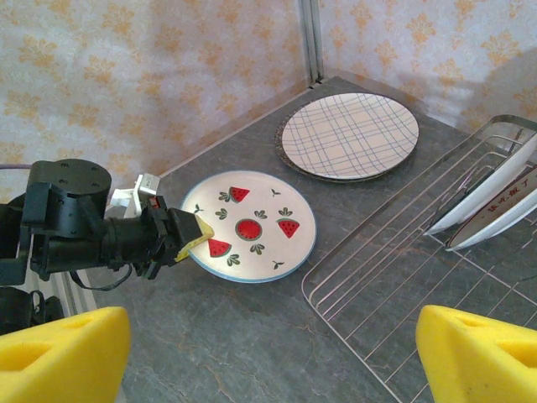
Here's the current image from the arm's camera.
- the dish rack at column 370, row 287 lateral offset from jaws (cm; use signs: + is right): 13.6
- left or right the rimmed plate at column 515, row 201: right
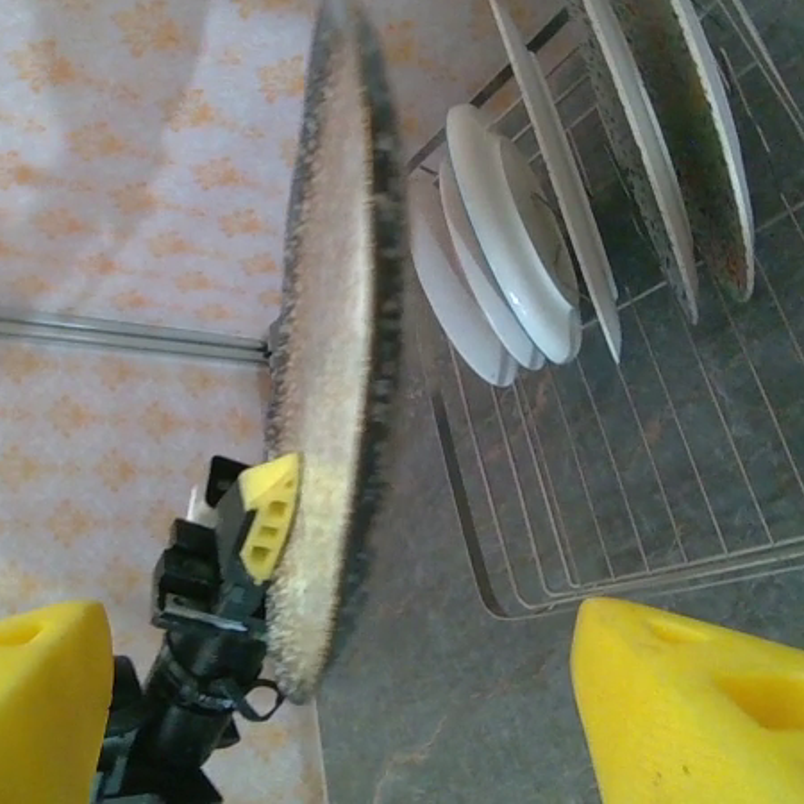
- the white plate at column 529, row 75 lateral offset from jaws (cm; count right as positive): 10.2
